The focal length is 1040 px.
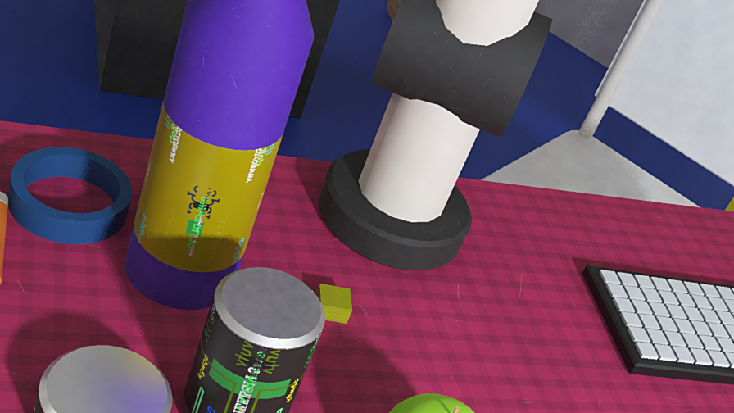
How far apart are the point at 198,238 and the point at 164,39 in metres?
1.773

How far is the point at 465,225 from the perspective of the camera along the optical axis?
94.8 centimetres

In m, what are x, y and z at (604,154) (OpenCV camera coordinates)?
(0.469, -0.103, 2.053)

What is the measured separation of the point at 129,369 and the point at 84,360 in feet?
0.098

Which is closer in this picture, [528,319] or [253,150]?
[253,150]

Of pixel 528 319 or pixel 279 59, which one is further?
pixel 528 319

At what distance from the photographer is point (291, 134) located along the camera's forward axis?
2.613m

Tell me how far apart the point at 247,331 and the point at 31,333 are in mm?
186

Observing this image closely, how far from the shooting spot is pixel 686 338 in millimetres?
951

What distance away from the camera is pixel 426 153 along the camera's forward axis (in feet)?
2.897

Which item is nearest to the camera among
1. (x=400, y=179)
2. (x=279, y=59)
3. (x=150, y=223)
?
(x=279, y=59)

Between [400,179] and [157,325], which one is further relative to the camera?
[400,179]

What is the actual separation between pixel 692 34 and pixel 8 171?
139.3cm

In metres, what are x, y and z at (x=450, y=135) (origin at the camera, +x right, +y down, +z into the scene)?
(0.070, -0.059, 0.873)

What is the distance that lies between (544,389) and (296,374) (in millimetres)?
269

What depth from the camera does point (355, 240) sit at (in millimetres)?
914

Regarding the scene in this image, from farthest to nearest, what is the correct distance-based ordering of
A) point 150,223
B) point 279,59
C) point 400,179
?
point 400,179 → point 150,223 → point 279,59

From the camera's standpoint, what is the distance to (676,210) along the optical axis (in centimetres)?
116.8

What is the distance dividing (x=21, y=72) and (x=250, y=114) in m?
1.924

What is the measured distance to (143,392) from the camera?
67.9cm

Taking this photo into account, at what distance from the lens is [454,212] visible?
3.146 ft

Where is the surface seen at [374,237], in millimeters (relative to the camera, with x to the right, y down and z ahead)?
(7, 27, 904)

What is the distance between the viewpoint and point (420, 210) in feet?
3.019
